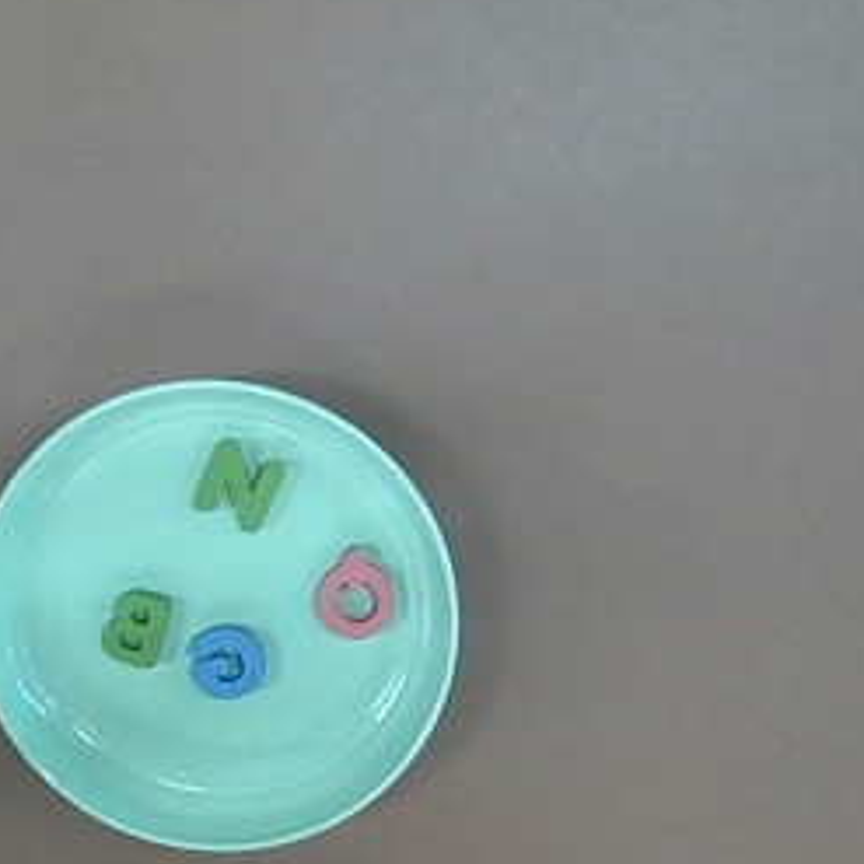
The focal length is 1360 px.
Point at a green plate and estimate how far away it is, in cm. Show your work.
Location: (215, 592)
Edge pixels: (215, 383), (215, 848)
Size in pixels = 848 - 383 = 465 px
Physical size ~ 19.7 cm
Distance = focal length * physical size / size in pixels = 1360 * 19.7 / 465 = 57.6 cm
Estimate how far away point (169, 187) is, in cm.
53.4
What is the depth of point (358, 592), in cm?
56.8
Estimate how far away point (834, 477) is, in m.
0.560
